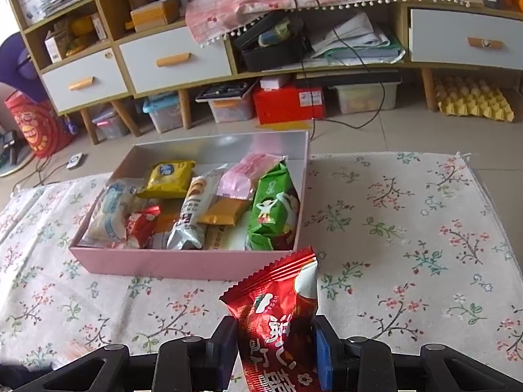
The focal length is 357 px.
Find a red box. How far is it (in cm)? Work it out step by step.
Position in the image: (289, 102)
Opposite edges: (254, 107), (324, 100)
Span in pixels = sqrt((324 - 254)^2 + (107 - 100)^2) = 70 px
Actual span: about 22.0 cm
Distance from the camera = focal length * actual span / span in pixels = 357 * 22.0 / 70 = 112.2 cm
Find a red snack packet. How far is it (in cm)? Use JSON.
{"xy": [283, 329], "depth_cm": 11.5}
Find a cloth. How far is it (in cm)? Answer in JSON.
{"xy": [417, 253], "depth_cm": 31.4}
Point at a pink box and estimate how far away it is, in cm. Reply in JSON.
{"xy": [179, 262], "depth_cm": 31.6}
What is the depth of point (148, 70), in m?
0.999
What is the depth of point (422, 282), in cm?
29.2
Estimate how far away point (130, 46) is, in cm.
93.1
